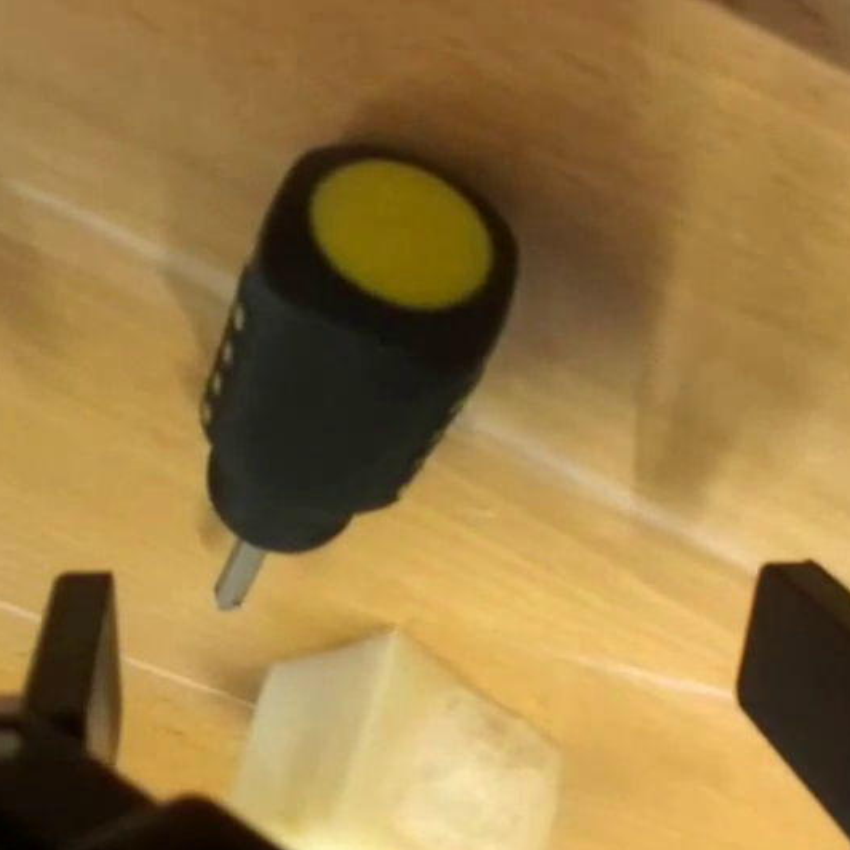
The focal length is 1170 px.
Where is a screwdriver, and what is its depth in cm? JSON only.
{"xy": [352, 350], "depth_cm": 14.0}
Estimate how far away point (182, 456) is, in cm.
21.5
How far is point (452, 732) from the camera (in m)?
0.240
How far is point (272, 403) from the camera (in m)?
0.153
